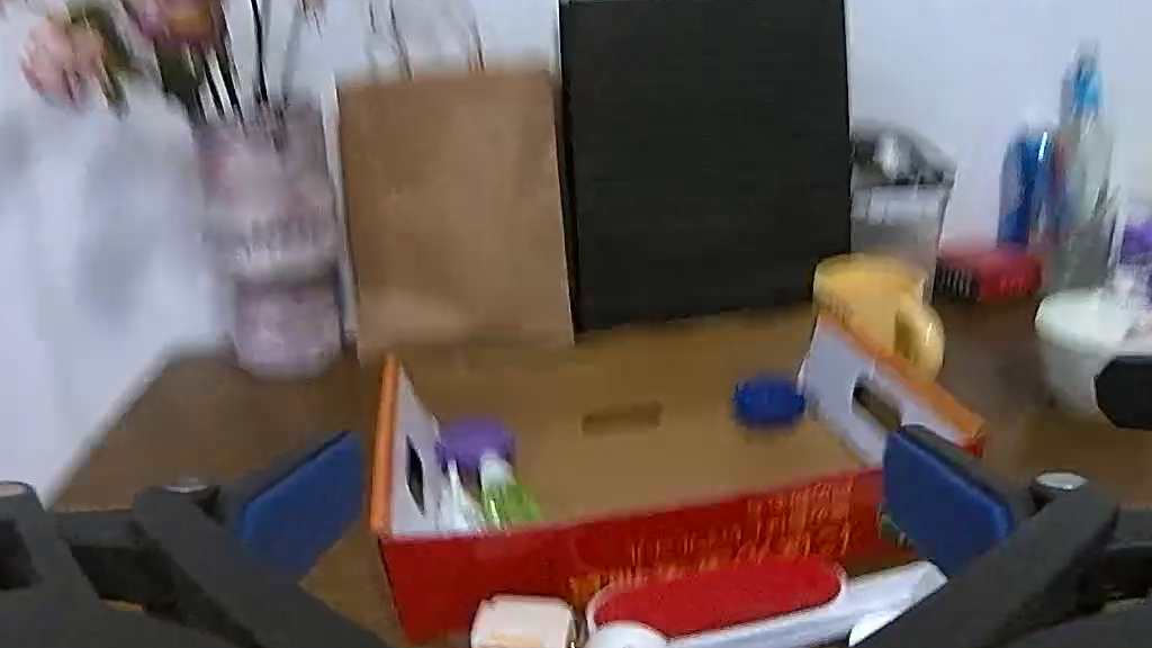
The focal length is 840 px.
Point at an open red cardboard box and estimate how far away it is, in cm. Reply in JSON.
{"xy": [631, 552], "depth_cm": 38.8}
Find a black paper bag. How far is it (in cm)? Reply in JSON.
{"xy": [704, 153], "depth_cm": 72.7}
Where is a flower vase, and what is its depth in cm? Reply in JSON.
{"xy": [277, 243], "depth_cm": 68.2}
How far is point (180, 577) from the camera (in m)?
0.073
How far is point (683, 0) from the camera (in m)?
0.700
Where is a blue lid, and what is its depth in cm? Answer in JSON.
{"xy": [768, 403], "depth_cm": 59.8}
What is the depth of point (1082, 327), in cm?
60.2
